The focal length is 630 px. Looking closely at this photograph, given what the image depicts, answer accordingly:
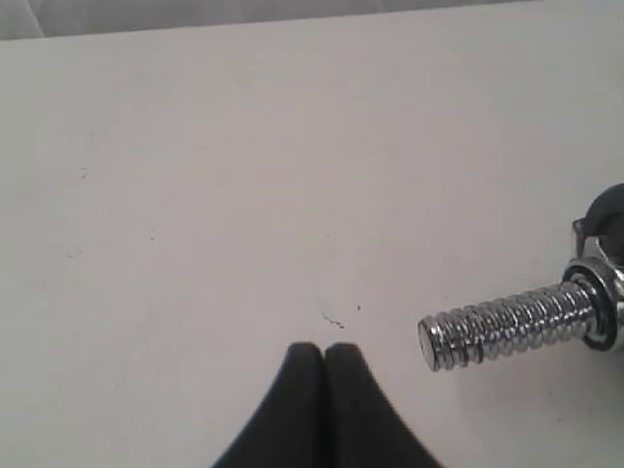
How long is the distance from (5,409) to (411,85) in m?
0.387

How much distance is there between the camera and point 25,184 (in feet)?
1.602

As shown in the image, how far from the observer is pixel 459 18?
63.7 centimetres

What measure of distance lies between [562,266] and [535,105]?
7.33 inches

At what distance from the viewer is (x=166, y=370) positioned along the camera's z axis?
0.324 metres

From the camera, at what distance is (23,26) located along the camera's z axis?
0.798m

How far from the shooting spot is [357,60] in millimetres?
592

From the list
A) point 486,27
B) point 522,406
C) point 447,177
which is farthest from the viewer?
point 486,27

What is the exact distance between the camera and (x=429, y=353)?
26.3 cm

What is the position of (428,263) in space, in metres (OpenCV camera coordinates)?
(0.067, 0.017, 0.367)

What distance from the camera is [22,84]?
644 millimetres

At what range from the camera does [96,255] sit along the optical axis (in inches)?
16.05

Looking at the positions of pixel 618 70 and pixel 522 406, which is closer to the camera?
pixel 522 406

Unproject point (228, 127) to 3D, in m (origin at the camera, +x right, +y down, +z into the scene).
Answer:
(-0.069, -0.088, 0.523)

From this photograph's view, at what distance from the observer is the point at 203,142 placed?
50.9cm

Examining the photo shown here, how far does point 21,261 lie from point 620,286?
13.62 inches

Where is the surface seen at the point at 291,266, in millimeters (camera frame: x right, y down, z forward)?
(-12, 20, 377)

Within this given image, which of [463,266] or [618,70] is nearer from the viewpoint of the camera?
[463,266]

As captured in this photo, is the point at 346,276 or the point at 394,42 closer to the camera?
the point at 346,276

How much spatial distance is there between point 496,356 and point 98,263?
254 millimetres

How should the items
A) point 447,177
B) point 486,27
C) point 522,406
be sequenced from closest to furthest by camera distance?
1. point 522,406
2. point 447,177
3. point 486,27

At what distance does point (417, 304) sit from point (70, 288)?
0.674 feet
